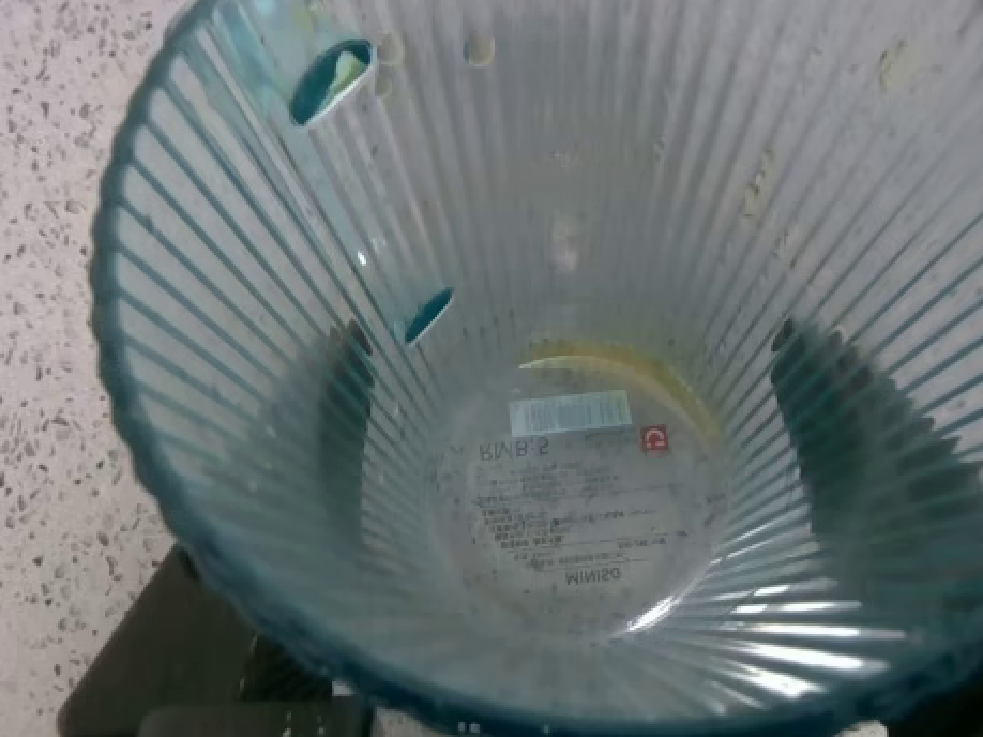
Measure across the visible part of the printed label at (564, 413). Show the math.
Real span: about 2.7 cm
Opposite edges: (509, 419), (629, 408)
Span in pixels = sqrt((629 - 509)^2 + (419 - 408)^2) = 121 px
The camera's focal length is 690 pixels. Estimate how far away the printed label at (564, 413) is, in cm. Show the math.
Depth = focal length * real span / span in pixels = 690 * 2.7 / 121 = 15.4 cm
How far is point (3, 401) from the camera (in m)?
0.19
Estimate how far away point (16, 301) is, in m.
0.20
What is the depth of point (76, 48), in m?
0.20
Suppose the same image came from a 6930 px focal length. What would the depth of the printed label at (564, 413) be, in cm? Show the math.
Depth = focal length * real span / span in pixels = 6930 * 2.7 / 121 = 154.6 cm
